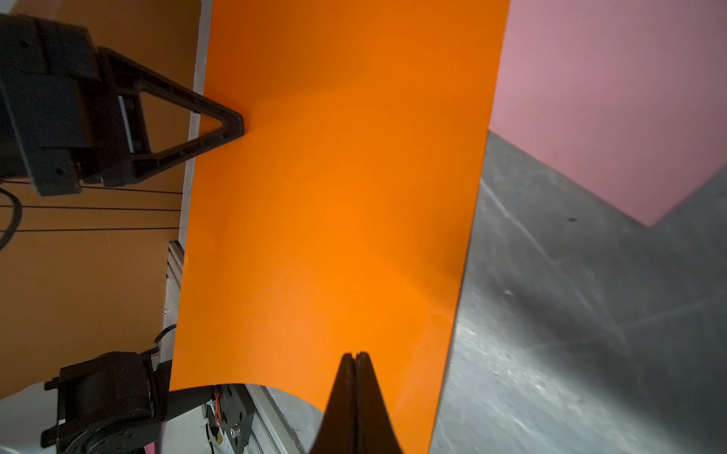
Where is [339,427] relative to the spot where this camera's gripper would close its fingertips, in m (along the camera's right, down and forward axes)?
(-0.005, -0.004, -0.033)

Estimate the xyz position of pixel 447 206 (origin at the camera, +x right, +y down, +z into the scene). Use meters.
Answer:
(0.051, -0.008, 0.140)

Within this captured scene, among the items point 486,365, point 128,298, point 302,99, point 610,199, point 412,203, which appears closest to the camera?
point 610,199

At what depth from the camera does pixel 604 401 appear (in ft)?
0.323

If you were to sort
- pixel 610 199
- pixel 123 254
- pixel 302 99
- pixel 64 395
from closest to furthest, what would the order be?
pixel 610 199, pixel 302 99, pixel 64 395, pixel 123 254

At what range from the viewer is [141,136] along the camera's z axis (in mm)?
151

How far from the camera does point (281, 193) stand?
205 millimetres

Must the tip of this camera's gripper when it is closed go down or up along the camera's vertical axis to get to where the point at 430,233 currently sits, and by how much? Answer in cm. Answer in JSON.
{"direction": "up", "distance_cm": 4.4}

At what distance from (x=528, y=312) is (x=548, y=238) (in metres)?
0.033

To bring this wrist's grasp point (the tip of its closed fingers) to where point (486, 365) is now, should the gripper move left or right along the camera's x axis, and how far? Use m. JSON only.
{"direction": "right", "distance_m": 0.064}

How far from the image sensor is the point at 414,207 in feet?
0.501

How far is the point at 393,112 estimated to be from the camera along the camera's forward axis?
16.2 cm

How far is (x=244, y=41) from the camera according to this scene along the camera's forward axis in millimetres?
196

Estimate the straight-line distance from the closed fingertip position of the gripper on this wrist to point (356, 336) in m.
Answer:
0.090

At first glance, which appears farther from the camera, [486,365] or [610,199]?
[486,365]

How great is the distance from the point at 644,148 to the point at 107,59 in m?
0.241

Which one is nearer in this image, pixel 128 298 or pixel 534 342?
pixel 534 342

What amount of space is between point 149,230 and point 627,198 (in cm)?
67.2

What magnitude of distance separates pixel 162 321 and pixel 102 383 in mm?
388

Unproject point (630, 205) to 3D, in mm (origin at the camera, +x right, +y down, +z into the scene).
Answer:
(102, -6, 94)

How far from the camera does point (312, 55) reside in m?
0.195

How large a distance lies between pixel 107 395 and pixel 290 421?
0.642 ft

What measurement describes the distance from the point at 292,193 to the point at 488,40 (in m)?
0.153

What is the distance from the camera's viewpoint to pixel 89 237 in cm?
45.9

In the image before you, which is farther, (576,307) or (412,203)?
(412,203)

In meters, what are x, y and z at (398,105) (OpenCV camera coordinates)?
(0.027, -0.068, 0.160)

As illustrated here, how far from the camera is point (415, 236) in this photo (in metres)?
0.153
